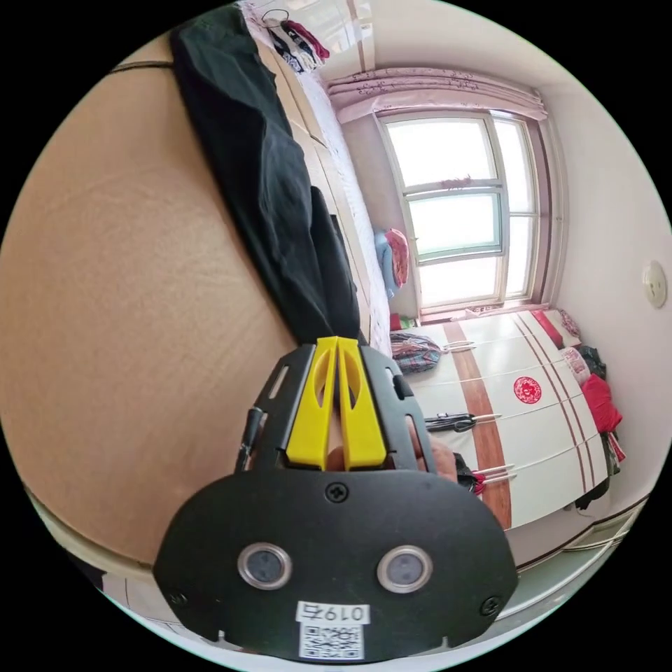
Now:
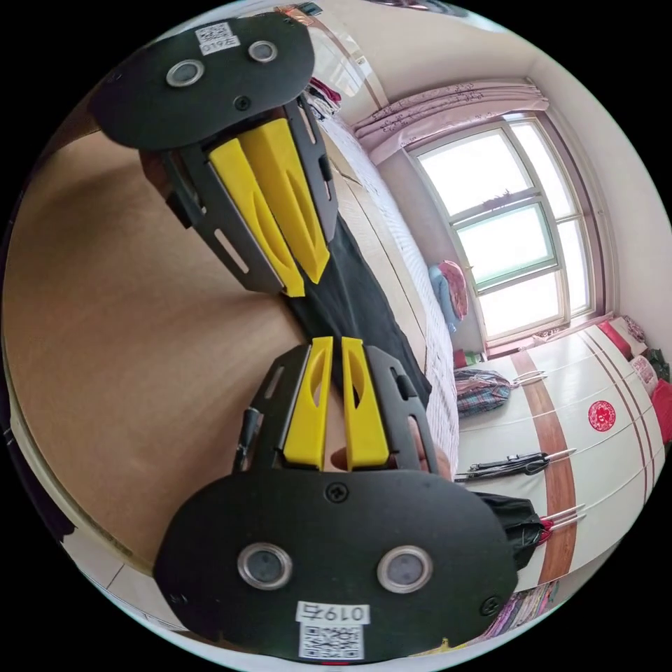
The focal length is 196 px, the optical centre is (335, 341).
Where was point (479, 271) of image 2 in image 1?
[423, 244]
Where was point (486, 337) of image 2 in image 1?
[422, 304]
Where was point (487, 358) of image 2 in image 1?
[420, 324]
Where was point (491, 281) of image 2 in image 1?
[433, 254]
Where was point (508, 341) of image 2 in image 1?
[441, 310]
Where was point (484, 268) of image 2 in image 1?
[429, 242]
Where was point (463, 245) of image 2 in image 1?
[412, 217]
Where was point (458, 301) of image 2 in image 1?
[399, 269]
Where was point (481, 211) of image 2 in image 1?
[437, 188]
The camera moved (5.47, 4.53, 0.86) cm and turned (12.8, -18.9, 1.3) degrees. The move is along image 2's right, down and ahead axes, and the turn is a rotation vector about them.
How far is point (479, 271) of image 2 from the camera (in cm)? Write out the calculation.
In image 1: (423, 244)
Lens distortion: too large to triangulate
Depth ≈ 261.6 cm
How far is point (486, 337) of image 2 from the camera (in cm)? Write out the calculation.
In image 1: (422, 304)
Lens distortion: too large to triangulate
Depth ≈ 302.8 cm
